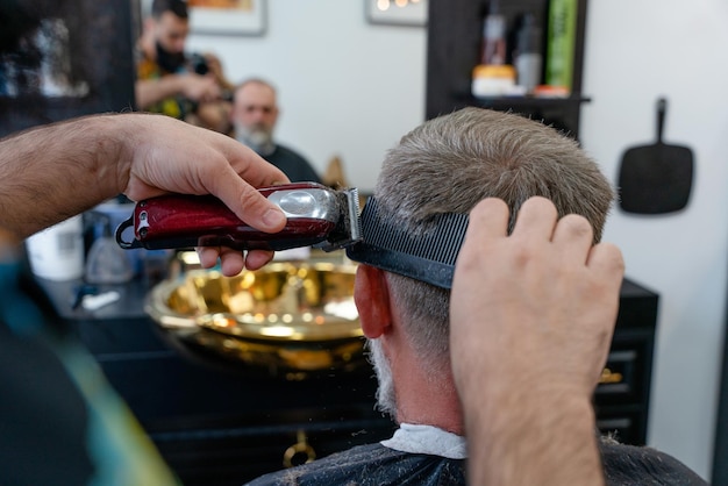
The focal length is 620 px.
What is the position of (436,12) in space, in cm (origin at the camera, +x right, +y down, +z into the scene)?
(25, -80, 216)

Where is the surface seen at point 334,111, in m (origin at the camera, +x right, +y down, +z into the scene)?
(-0.10, -0.44, 2.06)

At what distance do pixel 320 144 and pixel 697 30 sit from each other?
1.48m

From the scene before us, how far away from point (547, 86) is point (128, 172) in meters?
1.66

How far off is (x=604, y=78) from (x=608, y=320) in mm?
1944

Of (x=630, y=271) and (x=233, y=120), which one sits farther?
(x=630, y=271)

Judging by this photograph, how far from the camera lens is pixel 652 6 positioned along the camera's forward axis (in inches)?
90.5

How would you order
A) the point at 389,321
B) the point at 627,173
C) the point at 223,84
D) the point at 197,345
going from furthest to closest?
the point at 627,173 > the point at 223,84 > the point at 197,345 > the point at 389,321

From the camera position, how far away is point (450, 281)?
86cm

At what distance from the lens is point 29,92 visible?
2066 millimetres

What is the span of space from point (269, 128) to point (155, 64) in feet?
1.41

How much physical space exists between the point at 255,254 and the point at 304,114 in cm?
112

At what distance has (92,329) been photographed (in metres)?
1.82

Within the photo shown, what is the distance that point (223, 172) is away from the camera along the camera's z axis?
0.96 meters

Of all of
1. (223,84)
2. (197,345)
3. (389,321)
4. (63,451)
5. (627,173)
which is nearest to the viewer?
(63,451)

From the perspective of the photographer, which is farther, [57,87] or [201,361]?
[57,87]

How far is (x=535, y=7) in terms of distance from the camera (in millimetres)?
2219

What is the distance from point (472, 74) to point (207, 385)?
4.58ft

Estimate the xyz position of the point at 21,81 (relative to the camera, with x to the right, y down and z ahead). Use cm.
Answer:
(-113, -53, 205)

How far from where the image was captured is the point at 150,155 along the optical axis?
3.40ft

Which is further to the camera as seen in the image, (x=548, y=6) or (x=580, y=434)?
(x=548, y=6)

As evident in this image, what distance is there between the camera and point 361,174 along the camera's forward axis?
6.72ft

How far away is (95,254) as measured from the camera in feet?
6.90
